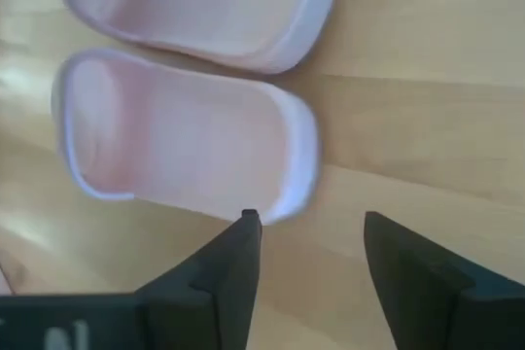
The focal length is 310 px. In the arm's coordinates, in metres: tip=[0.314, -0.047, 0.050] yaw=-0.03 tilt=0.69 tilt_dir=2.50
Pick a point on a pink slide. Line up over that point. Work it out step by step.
Pink slide: pixel (189, 140)
Spot straight below the gripper: (376, 211)
Offset right in the image ≈ -0.117 m
Offset up in the image ≈ 0.042 m
Image right, in the arm's axes = (cos(yaw), sin(yaw)) = (cos(-0.03), sin(-0.03)) = (1.000, -0.030)
Image up, in the arm's axes = (-sin(yaw), cos(yaw)) = (0.030, 1.000)
Move = offset right * image right + offset up * image up = -0.117 * (1.000, -0.030) + 0.042 * (0.030, 1.000) = (-0.116, 0.046) m
Goal = tip + move = (0.314, -0.047) + (-0.116, 0.046) = (0.198, -0.001) m
Distance to move = sqrt((-0.116)^2 + 0.046^2) = 0.125 m
Already lined up (within 0.02 m)? 0.125 >= 0.02, so no
